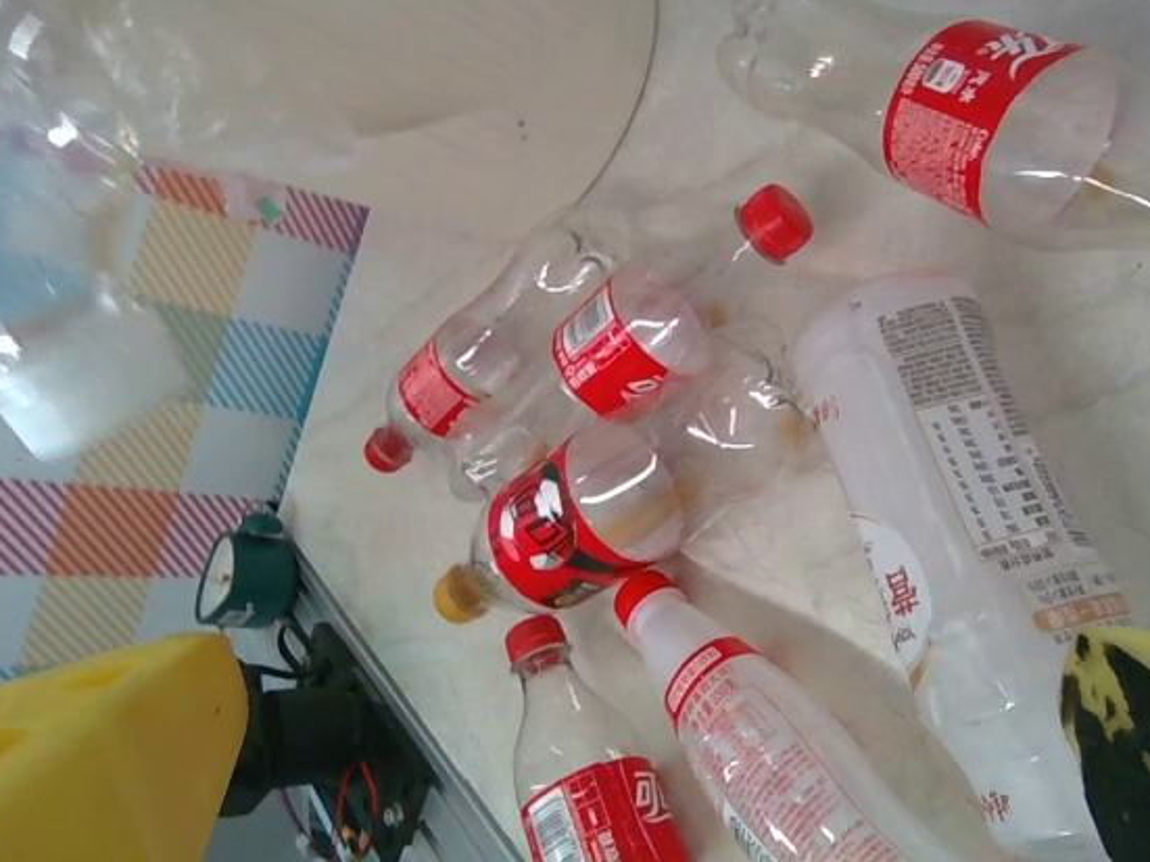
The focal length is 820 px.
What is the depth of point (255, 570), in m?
0.683
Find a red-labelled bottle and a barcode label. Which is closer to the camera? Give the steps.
Red-labelled bottle: pixel (589, 794), depth ≈ 33.7 cm
Barcode label: pixel (593, 318), depth ≈ 37.7 cm
Comparison: 33.7 < 37.7
Answer: red-labelled bottle
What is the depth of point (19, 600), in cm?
70.0
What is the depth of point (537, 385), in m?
0.410
